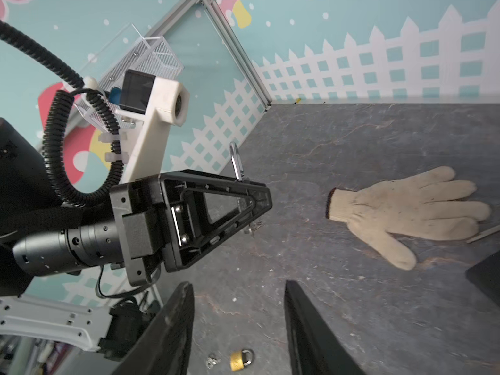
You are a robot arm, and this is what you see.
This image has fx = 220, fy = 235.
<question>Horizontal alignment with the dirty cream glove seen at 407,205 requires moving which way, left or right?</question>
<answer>Right.</answer>
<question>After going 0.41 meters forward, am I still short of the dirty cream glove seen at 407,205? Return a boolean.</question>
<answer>False</answer>
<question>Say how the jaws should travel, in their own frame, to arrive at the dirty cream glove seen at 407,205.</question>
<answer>Right by 0.289 meters, down by 0.121 meters, forward by 0.238 meters.</answer>
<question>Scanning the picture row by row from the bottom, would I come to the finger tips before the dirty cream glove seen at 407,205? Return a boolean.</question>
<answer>True.</answer>
